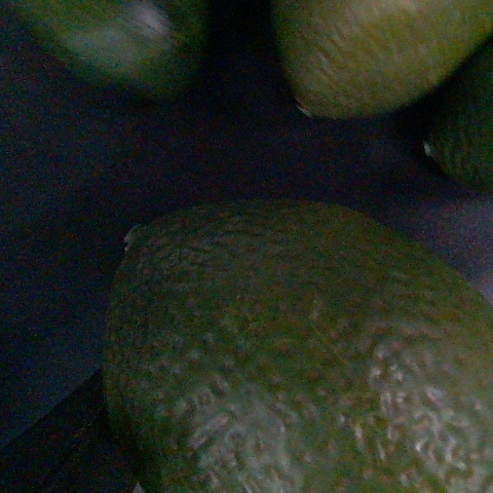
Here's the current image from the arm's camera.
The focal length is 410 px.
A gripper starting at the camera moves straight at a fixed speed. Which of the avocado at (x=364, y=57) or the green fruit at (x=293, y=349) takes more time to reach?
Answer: the avocado
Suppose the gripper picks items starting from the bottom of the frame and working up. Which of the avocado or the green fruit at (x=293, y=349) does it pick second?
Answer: the avocado
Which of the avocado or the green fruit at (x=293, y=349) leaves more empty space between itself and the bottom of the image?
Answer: the avocado
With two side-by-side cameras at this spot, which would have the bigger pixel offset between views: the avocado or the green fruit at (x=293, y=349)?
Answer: the green fruit
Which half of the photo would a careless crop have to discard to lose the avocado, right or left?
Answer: right
